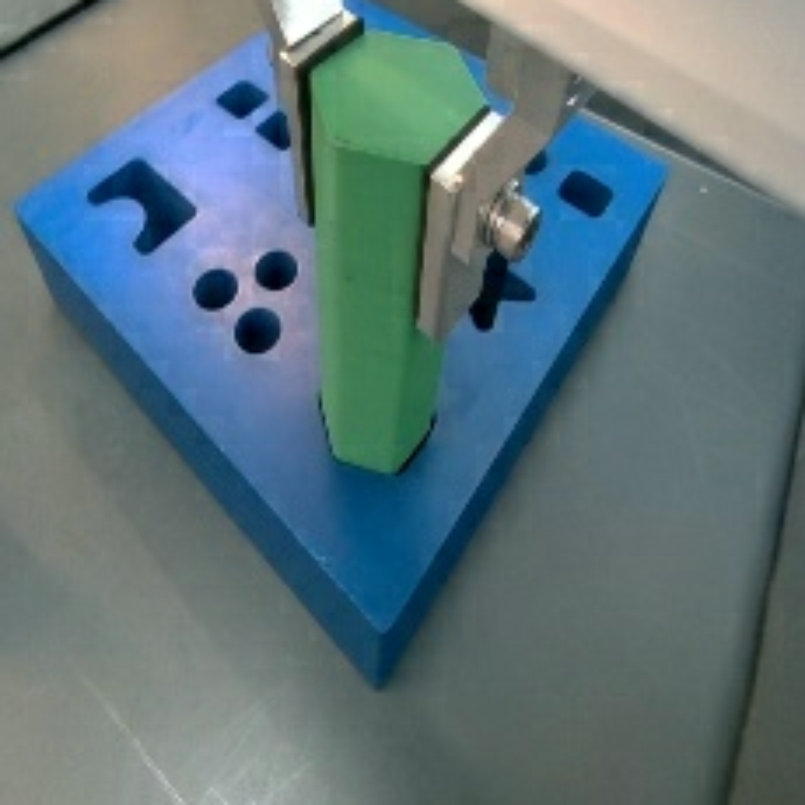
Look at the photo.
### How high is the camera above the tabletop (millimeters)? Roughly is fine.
Approximately 215 mm.

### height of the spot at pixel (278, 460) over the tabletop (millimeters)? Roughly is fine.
Approximately 49 mm.

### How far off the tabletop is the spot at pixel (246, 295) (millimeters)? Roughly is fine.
Approximately 50 mm.

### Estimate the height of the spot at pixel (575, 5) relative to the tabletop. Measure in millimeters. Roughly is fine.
Approximately 181 mm.

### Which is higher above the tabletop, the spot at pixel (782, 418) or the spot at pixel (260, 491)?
The spot at pixel (260, 491).

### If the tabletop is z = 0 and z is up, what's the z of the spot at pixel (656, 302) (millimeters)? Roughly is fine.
Approximately 0 mm.

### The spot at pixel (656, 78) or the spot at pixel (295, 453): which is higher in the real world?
The spot at pixel (656, 78).

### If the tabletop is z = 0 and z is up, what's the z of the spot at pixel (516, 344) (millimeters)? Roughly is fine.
Approximately 49 mm.

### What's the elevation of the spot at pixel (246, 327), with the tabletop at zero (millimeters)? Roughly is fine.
Approximately 45 mm.

